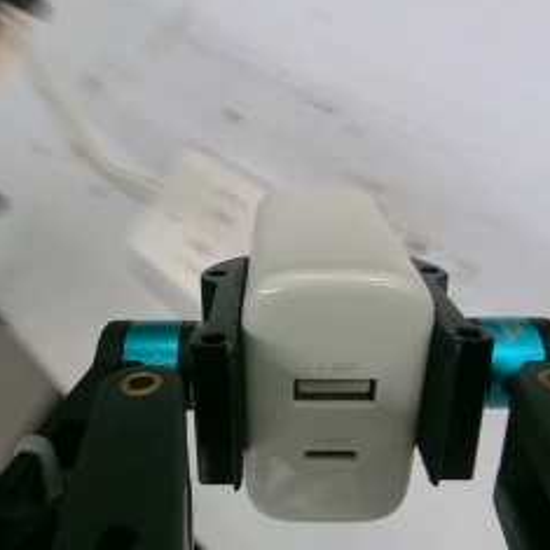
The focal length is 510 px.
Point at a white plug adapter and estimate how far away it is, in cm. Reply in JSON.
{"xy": [338, 303], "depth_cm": 8.2}
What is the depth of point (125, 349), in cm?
8.6
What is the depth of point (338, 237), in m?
0.096
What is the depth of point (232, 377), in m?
0.082
